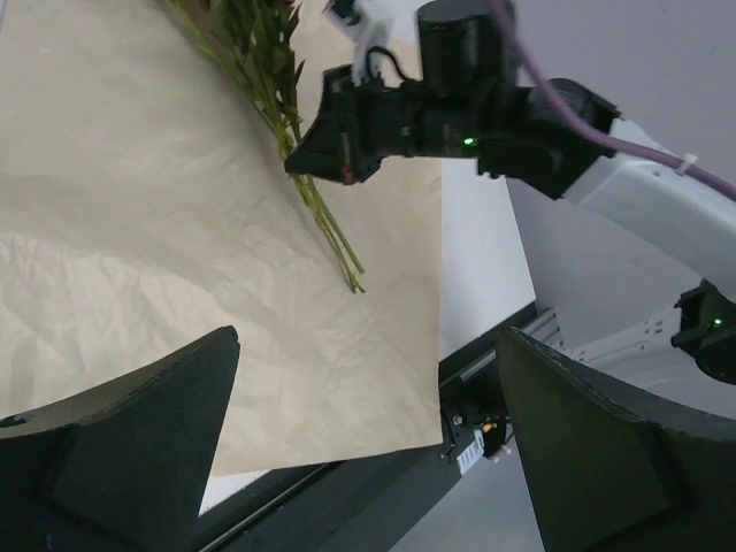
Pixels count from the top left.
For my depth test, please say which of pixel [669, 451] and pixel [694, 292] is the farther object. Pixel [694, 292]
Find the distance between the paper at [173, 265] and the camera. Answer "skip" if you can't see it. 40.5cm
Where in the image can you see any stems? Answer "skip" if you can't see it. [334, 236]
